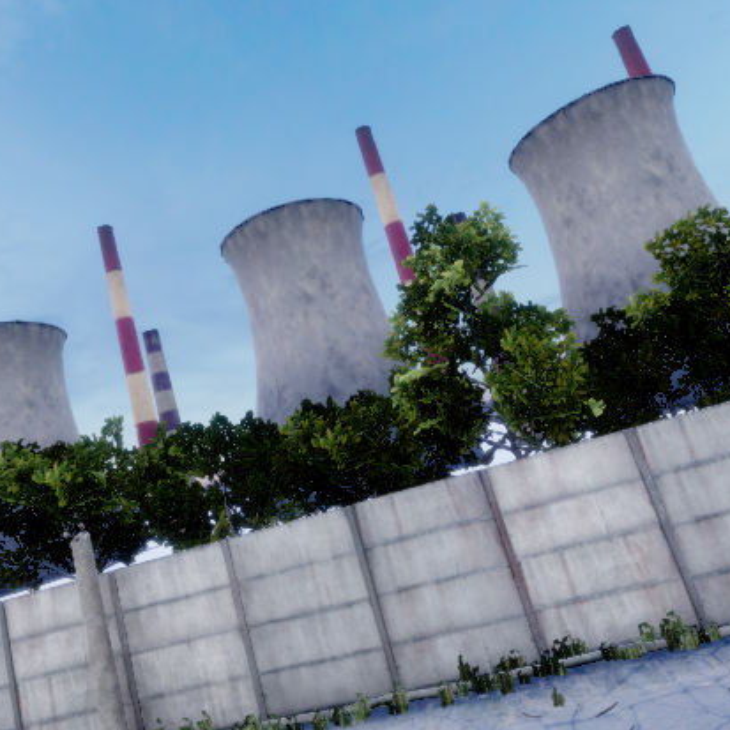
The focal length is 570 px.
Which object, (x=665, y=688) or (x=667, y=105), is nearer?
(x=665, y=688)

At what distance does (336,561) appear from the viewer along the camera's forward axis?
39.4 ft

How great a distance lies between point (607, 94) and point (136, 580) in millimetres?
87844

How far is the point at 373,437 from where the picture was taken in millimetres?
14690

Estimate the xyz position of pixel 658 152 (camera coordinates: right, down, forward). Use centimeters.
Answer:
(3971, -2900, 7942)

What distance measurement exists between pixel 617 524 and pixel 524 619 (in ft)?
8.50

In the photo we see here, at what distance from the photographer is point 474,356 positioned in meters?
16.1

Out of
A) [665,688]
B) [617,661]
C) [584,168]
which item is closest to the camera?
[665,688]

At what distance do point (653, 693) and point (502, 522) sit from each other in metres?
3.55

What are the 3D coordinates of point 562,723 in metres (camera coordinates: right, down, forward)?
(2.97, 5.44, 8.97)

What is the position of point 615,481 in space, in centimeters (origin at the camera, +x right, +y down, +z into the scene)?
(484, 227, 1147)

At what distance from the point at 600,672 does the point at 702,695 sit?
1806 mm

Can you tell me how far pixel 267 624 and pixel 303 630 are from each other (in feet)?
2.55

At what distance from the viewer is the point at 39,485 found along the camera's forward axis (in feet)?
61.4

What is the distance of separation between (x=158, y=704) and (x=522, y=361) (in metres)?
10.8

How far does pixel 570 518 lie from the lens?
37.7 feet

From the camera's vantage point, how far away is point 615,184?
79454 mm

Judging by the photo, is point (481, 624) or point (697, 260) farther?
point (697, 260)

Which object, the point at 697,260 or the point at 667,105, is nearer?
the point at 697,260

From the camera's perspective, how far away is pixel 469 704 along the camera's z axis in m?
10.4

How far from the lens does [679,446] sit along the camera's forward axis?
37.0 feet

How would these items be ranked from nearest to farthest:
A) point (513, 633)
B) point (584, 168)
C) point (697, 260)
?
point (513, 633)
point (697, 260)
point (584, 168)

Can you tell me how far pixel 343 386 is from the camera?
78.1 metres
